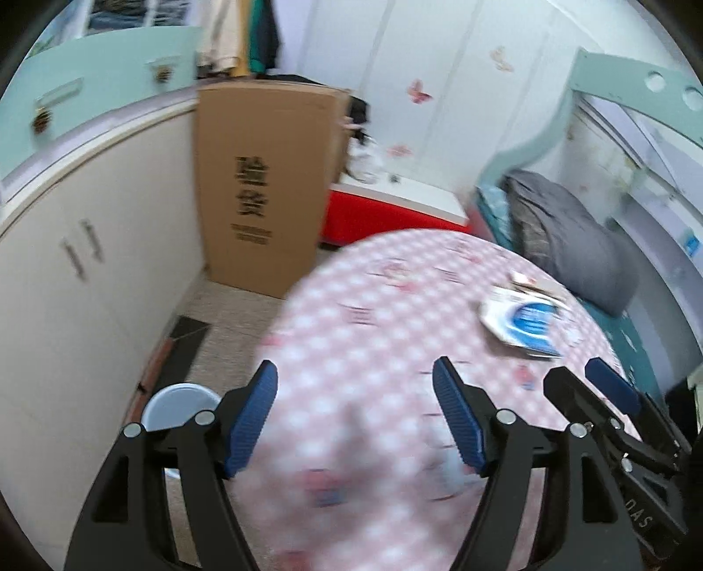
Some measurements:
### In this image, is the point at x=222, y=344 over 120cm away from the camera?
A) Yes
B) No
B) No

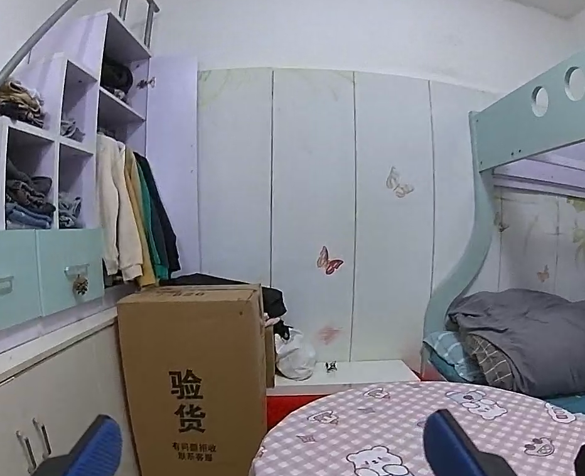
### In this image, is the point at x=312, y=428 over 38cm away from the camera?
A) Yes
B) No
A) Yes

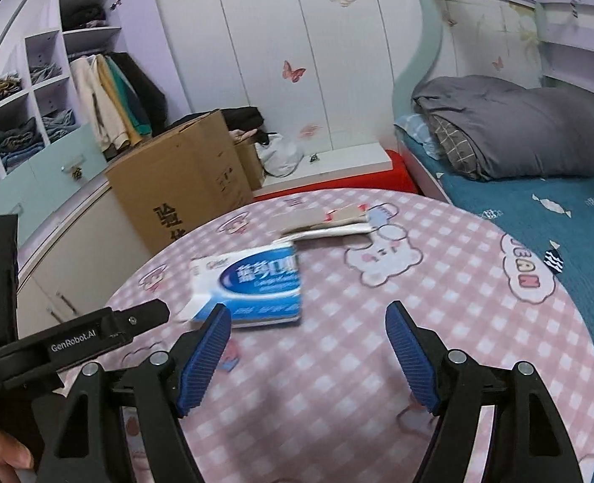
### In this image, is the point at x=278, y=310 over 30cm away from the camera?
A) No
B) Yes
A) No

